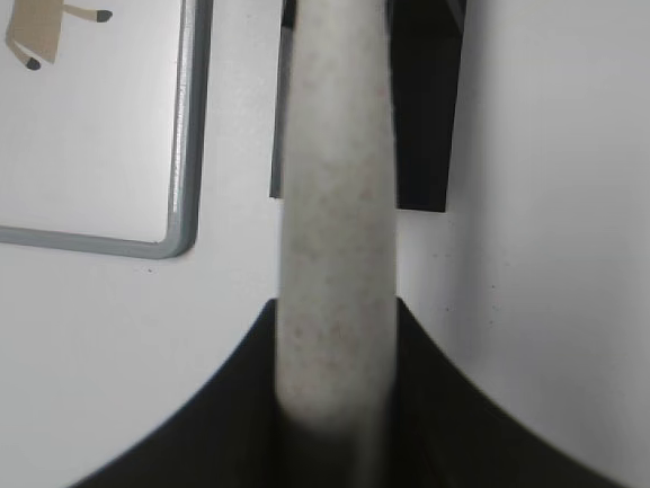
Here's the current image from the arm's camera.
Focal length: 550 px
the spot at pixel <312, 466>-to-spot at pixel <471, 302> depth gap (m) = 0.167
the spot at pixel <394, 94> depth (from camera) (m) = 0.232
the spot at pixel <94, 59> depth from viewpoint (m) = 0.242
